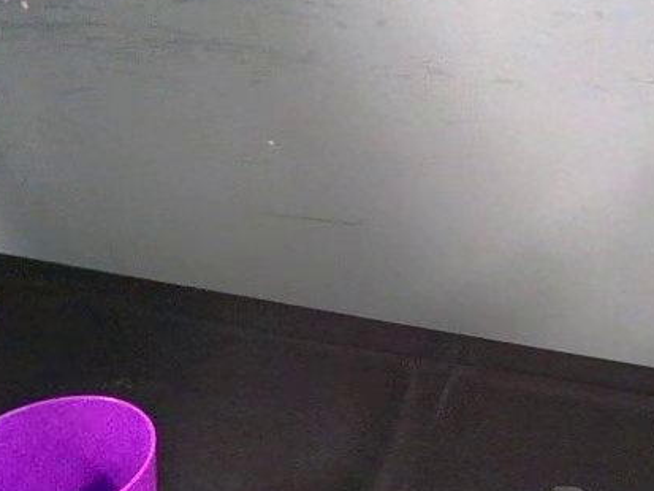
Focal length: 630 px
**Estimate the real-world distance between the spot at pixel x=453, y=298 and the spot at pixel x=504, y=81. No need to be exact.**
About 26 centimetres.

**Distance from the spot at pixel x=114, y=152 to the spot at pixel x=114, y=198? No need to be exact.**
About 6 centimetres.

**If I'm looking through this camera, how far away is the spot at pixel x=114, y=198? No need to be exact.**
About 87 centimetres.

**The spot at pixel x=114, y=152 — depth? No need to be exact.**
About 84 centimetres.

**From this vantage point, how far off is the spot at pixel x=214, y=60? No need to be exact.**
About 74 centimetres.

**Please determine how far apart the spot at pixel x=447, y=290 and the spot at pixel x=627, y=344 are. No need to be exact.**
About 22 centimetres.

